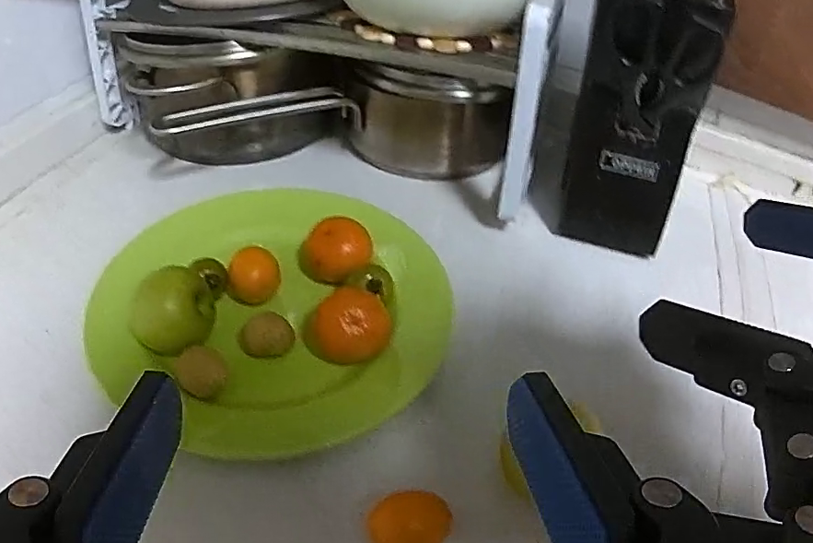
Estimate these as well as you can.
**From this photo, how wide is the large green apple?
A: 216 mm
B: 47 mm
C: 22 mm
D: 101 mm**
B: 47 mm

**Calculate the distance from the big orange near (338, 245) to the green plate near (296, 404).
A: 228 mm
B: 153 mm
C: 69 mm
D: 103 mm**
D: 103 mm

